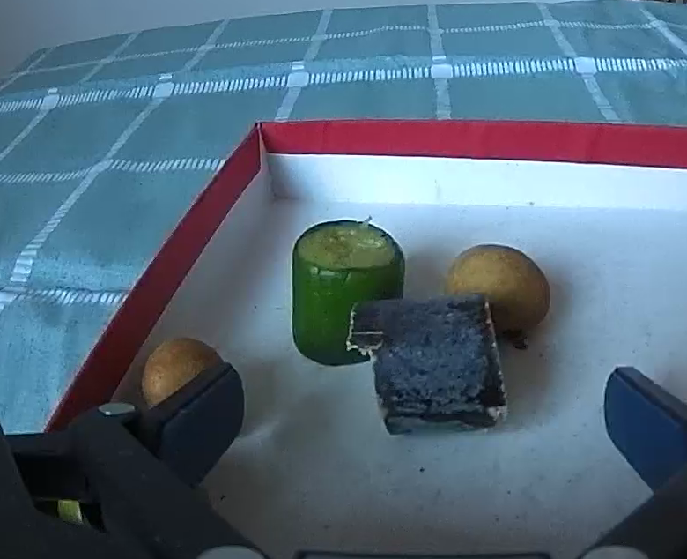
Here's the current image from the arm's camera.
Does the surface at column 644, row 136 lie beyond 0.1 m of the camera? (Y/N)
Y

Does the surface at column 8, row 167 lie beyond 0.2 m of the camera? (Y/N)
Y

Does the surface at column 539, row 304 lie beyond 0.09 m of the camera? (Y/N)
Y

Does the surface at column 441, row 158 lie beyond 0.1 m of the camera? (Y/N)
Y

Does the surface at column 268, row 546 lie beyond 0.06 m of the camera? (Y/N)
Y

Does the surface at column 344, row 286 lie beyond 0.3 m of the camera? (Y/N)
N

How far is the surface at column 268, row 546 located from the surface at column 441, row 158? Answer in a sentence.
The Euclidean distance from the surface at column 268, row 546 to the surface at column 441, row 158 measures 0.162 m.

